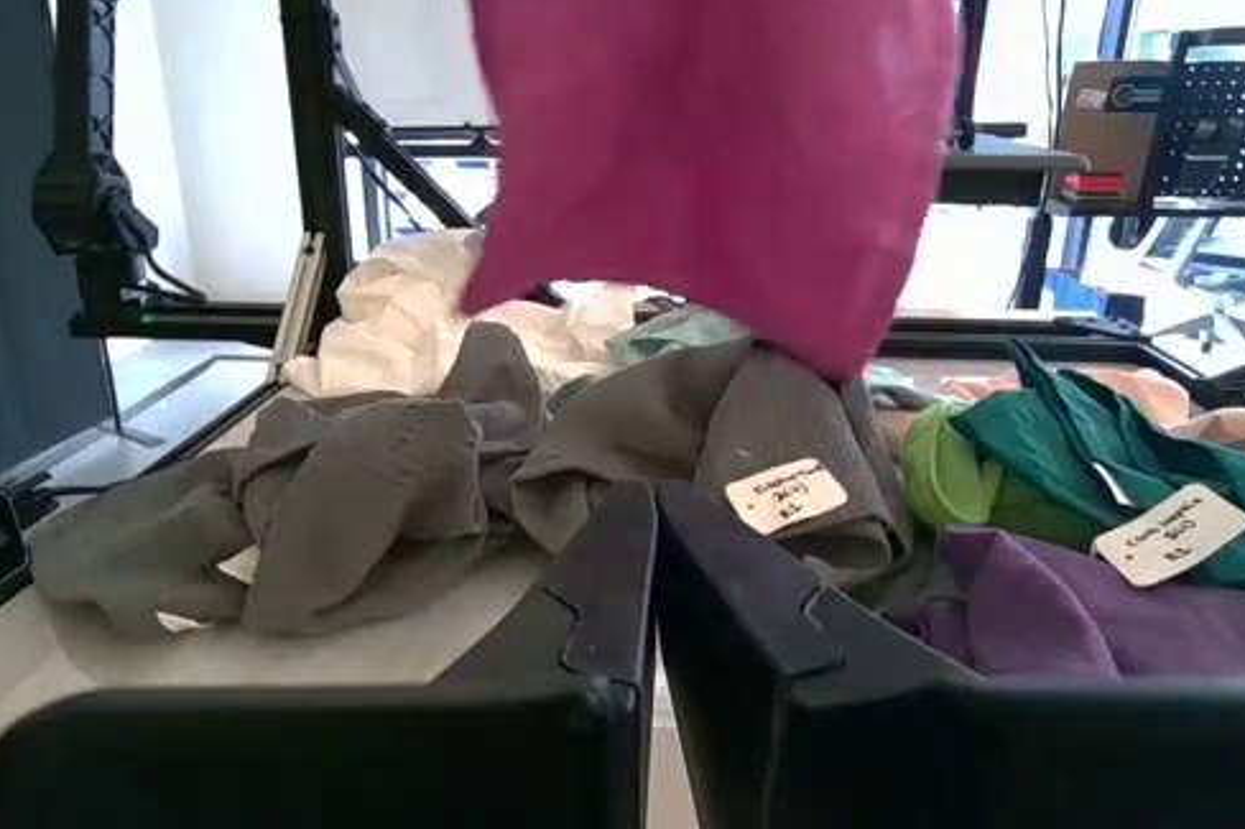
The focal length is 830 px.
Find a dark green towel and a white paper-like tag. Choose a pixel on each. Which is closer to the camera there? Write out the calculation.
Dark green towel: at (1062, 424), depth: about 42.2 cm
White paper-like tag: at (1192, 524), depth: about 33.9 cm
Comparison: 33.9 < 42.2
Answer: white paper-like tag
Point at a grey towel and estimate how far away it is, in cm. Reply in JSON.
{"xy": [715, 411], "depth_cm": 43.5}
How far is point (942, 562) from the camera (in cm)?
36.6
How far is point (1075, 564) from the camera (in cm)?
33.6
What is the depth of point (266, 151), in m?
3.23
